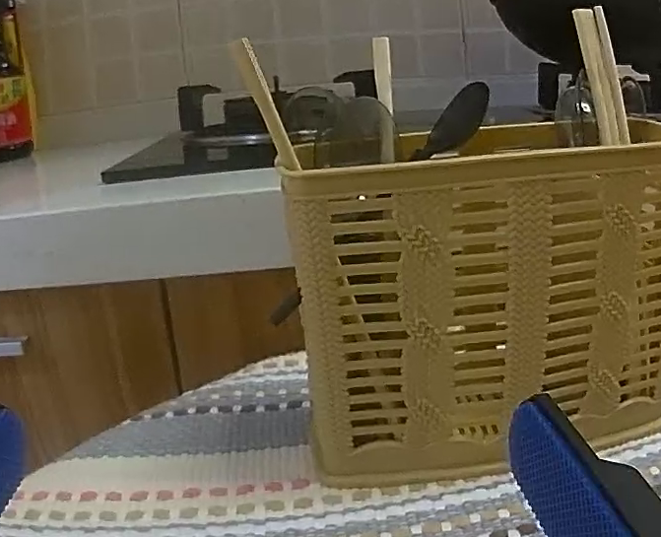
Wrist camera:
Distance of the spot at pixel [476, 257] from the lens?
Approximately 230 mm.

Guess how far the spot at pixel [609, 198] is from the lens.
Roughly 225 mm.

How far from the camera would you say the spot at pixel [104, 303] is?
I'd estimate 388 mm.

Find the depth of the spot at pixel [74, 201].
Depth: 374 mm.

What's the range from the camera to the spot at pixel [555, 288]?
Around 237 mm.

